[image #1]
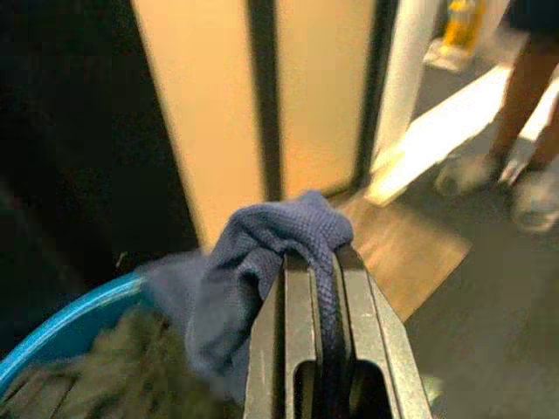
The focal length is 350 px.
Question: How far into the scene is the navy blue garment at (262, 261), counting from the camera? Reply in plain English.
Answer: Around 9.8 cm.

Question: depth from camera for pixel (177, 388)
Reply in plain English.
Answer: Looks like 25.3 cm.

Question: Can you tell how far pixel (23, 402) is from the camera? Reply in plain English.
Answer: I'd estimate 25.5 cm.

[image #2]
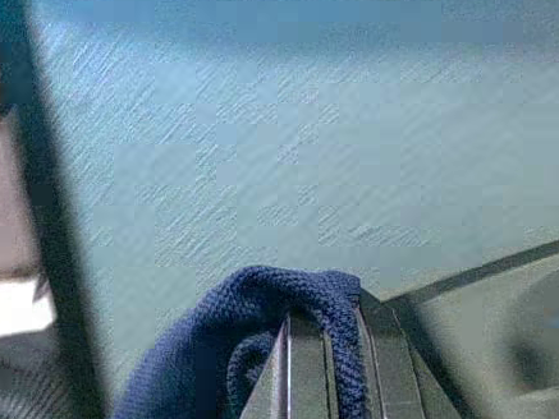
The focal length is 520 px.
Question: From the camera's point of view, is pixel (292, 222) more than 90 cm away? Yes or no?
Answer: no

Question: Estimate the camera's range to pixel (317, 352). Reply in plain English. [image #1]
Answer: Estimated at 6.7 cm.

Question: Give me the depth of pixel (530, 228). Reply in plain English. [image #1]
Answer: The camera is 99.2 cm from pixel (530, 228).

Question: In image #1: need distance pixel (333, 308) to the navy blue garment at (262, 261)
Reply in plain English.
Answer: Close to 2.5 cm.

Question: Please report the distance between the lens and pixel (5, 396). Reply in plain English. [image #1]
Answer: 25.7 cm from the camera.

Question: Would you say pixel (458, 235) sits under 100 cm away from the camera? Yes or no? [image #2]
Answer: yes

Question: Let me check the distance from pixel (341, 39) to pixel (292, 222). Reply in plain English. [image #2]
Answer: Looks like 13.5 cm.

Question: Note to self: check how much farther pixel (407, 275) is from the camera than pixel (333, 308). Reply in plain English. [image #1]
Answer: It's 83.2 cm deeper.

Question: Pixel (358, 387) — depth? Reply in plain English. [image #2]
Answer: I'd estimate 7.8 cm.

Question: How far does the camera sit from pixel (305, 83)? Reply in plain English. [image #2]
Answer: Roughly 36.6 cm.

